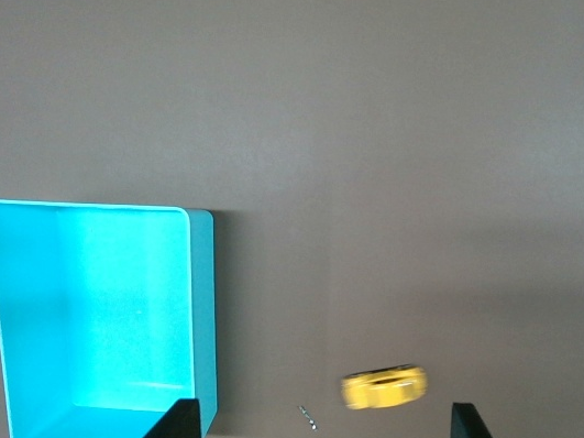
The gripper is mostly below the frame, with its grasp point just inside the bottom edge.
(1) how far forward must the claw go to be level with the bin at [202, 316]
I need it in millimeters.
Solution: 385 mm
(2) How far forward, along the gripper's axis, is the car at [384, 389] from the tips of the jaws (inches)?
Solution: 16.1 in
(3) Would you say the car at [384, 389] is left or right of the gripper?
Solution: right
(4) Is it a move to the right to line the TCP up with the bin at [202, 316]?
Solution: no
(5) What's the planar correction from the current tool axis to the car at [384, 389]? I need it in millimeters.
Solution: right by 52 mm and down by 143 mm
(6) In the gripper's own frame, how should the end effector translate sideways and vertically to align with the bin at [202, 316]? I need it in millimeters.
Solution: left by 185 mm and down by 38 mm
